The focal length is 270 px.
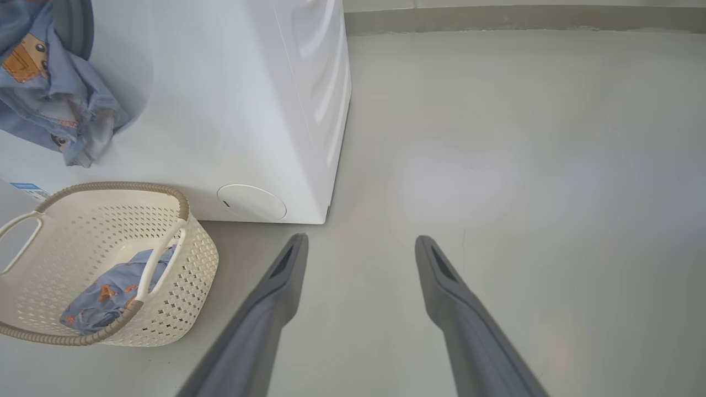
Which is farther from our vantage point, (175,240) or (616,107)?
(616,107)

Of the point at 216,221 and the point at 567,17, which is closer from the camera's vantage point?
the point at 216,221

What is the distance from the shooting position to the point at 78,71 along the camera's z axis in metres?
0.242

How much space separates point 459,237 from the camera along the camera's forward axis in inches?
16.80

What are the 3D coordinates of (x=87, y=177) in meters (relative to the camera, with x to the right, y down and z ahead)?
(-0.406, -0.031, 0.395)

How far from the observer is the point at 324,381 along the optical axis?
1.099ft

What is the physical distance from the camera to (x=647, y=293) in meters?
0.346

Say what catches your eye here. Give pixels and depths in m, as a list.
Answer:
- cream-white perforated plastic basket (187,275): 0.353 m
- big white boxy washing machine (231,100): 0.257 m

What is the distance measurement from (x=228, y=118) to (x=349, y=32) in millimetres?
710

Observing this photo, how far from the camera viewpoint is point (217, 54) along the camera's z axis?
0.221m

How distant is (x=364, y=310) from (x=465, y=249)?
17.8 cm

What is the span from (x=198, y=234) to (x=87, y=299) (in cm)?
20.6

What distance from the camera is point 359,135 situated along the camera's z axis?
0.589 meters

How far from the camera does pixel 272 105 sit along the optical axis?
25.8 cm

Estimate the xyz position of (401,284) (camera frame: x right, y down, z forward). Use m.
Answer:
(0.070, 0.126, 0.395)

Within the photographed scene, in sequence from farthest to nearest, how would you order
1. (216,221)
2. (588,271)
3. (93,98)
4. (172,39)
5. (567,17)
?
1. (567,17)
2. (216,221)
3. (588,271)
4. (93,98)
5. (172,39)

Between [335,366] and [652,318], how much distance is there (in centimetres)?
41.6

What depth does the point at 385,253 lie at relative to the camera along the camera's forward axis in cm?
42.5
